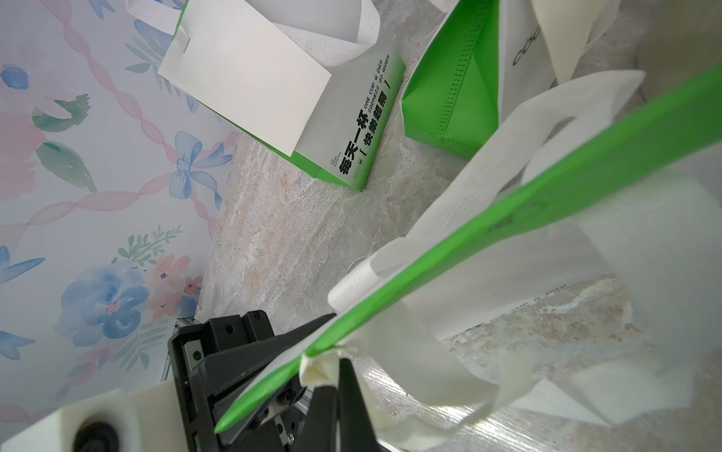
Query: Am I right that point (x=299, y=39) is closer to the camera than point (x=166, y=62), or not? Yes or no?
Result: no
Query: What's the z-distance of point (x=417, y=39) from the camera, in centimeters?
Result: 41.8
Query: How far from the camera would you say point (x=522, y=424) is, in centimeters?
Result: 26.5
Query: Depth comparison between point (x=301, y=435) and point (x=176, y=396): which is farther?
Result: point (x=176, y=396)
Query: Estimate how far from the lens point (x=598, y=58) is. (Unit: centimeters)
Result: 29.1
